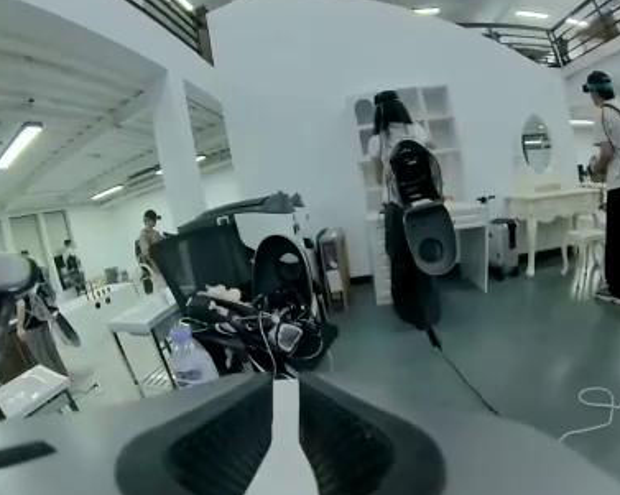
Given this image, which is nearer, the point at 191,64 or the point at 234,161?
the point at 191,64

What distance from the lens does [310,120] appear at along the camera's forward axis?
2348 millimetres

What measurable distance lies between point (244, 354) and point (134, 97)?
118.85 inches

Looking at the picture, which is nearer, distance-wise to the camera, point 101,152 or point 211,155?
point 101,152

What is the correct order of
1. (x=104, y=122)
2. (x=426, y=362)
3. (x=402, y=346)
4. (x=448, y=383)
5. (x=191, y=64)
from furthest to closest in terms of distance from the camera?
(x=104, y=122), (x=191, y=64), (x=402, y=346), (x=426, y=362), (x=448, y=383)

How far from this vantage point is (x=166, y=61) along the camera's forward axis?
1.569 m

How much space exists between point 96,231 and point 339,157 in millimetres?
5339

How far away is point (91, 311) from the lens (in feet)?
8.468

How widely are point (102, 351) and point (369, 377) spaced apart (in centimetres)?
300.8

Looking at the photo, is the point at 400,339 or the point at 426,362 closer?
the point at 426,362

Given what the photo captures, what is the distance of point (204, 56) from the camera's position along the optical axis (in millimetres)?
2401

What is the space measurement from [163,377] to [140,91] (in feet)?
9.488

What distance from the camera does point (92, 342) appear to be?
7.981 feet

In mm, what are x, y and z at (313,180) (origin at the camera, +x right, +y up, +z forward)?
(40, 686, 2475)

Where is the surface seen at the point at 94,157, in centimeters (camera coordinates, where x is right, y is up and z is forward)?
(-347.7, 151.7, 303.3)

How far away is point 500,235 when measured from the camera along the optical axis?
2003 mm

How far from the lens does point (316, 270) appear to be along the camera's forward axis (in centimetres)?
210.8

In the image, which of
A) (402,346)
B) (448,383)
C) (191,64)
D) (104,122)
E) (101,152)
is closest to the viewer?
(448,383)

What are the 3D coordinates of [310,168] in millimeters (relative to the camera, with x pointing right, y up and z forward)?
(8, 803, 2455)

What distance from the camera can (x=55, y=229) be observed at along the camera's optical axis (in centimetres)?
366.6

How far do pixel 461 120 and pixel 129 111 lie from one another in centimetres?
352.1

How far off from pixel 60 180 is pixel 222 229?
4.679 meters

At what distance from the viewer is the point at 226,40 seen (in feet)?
7.481
